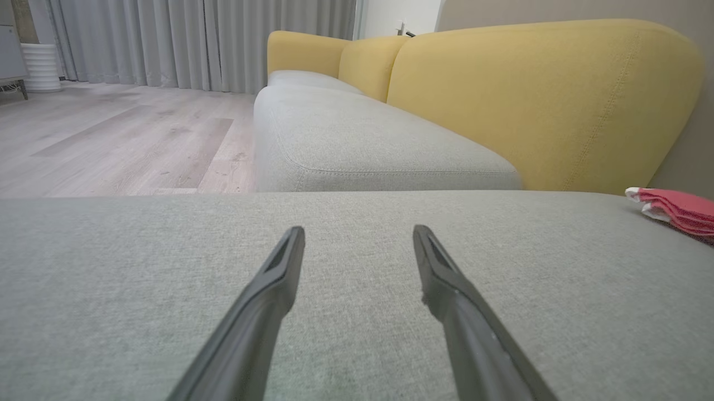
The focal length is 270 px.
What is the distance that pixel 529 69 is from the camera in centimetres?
65.5

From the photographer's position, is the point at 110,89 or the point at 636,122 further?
the point at 110,89

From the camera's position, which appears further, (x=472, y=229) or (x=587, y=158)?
(x=587, y=158)

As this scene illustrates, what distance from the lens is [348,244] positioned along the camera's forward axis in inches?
7.44

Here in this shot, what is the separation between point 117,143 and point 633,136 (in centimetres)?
189.7

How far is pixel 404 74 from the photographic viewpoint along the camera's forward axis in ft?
4.263

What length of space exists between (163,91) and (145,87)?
1.045 feet

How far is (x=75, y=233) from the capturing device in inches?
6.58

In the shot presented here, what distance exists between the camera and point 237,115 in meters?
2.086

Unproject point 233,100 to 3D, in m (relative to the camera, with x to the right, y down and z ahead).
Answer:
(-1.203, -1.098, 2.632)

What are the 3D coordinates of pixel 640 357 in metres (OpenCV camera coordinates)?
(0.145, 0.074, 0.131)

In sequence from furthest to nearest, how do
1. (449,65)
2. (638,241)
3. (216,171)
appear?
(216,171)
(449,65)
(638,241)

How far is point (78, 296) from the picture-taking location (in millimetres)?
124

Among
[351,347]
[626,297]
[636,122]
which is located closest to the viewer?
[351,347]

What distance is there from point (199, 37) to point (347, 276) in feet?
11.618

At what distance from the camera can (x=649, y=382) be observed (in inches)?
4.66

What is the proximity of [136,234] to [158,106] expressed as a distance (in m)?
2.476

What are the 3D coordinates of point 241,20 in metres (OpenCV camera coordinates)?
(-1.194, -2.002, 2.760)

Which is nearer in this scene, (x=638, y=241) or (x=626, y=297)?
(x=626, y=297)

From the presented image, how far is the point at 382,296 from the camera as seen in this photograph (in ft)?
0.486

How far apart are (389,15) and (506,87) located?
6.225 ft

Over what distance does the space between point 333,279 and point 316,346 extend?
0.043 metres

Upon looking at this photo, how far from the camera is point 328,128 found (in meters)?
0.581
